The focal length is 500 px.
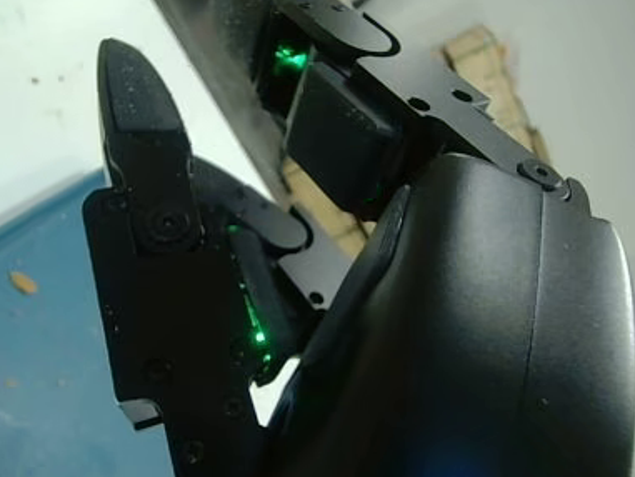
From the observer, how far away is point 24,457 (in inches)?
6.98

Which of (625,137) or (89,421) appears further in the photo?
(625,137)

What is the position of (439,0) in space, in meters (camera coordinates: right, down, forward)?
(0.754, -1.480, 3.312)

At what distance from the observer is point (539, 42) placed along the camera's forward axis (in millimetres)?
3261

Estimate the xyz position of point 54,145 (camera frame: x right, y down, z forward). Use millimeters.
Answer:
(-142, -50, 266)

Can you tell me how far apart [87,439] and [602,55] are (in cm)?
368.4

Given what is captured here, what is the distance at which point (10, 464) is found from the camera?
0.563 ft

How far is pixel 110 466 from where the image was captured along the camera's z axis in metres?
0.21

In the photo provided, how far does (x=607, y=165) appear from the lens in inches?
133.29

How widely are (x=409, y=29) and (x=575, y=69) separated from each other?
3.436 feet

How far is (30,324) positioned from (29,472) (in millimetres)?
60

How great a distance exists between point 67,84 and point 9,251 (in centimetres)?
13.3

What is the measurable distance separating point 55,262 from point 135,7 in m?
0.28

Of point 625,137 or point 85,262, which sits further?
point 625,137

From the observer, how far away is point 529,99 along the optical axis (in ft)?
11.06

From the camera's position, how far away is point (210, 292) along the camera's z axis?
0.249 feet

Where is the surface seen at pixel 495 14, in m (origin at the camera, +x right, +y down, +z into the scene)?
(1.087, -1.368, 3.262)

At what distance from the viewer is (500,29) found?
328.1cm

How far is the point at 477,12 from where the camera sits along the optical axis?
328.6cm

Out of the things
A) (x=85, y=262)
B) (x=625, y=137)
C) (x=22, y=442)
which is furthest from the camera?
(x=625, y=137)

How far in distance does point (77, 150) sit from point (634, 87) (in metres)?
3.66

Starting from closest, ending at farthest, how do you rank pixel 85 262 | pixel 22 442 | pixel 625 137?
pixel 22 442
pixel 85 262
pixel 625 137
